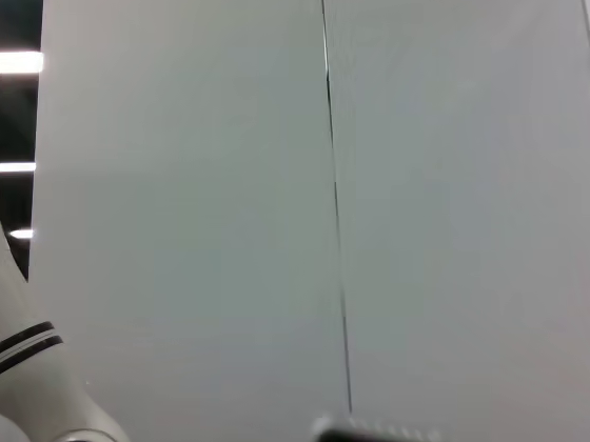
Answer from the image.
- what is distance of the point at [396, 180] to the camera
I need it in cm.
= 86.6
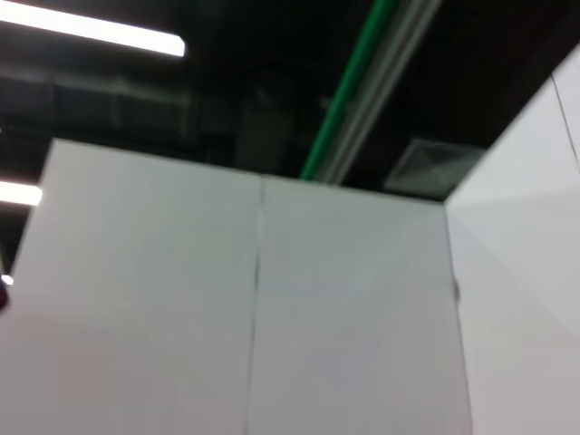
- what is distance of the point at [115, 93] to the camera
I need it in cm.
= 285.7
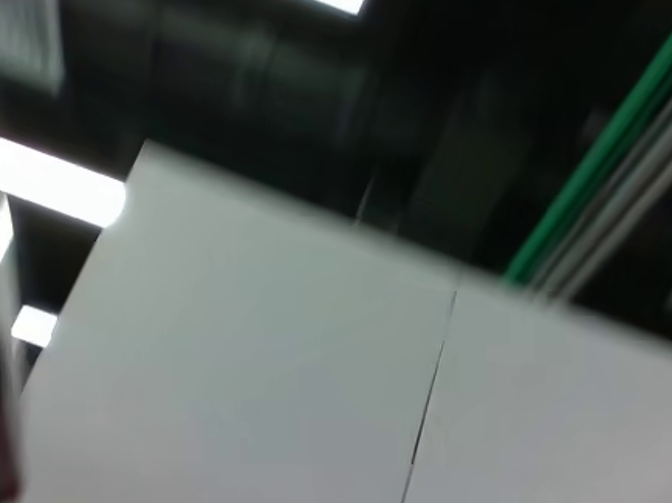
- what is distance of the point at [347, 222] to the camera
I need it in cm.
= 355.7
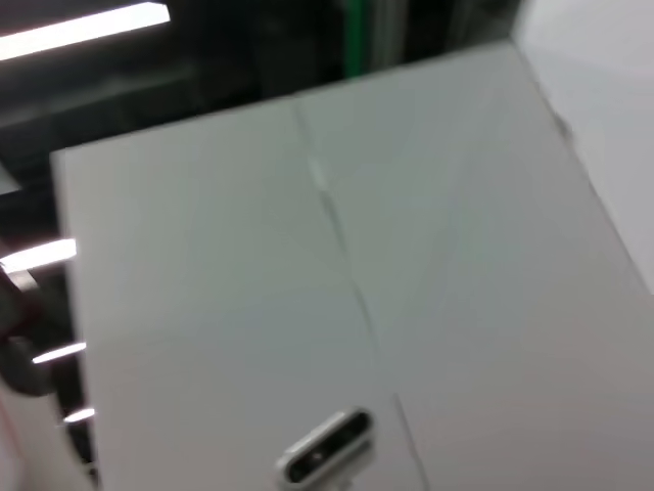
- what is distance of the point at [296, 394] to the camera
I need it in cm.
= 82.6
